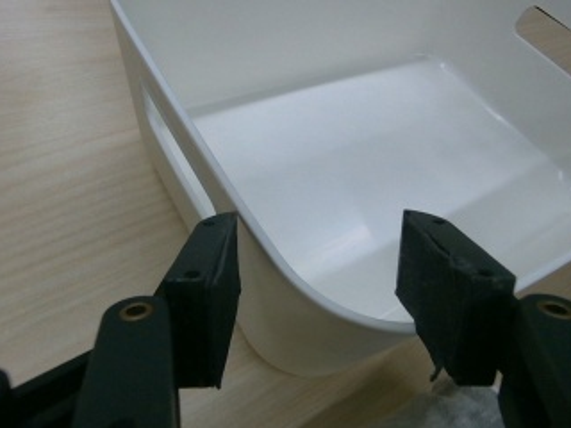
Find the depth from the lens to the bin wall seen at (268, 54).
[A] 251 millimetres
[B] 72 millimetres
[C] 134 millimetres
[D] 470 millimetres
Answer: A
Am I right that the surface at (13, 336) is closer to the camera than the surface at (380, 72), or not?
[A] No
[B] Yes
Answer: B
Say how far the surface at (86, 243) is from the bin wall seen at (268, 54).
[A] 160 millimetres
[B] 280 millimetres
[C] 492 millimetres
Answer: A
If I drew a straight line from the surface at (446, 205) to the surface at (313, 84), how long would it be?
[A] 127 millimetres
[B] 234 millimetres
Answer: A
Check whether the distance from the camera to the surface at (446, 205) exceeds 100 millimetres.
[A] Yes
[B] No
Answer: A
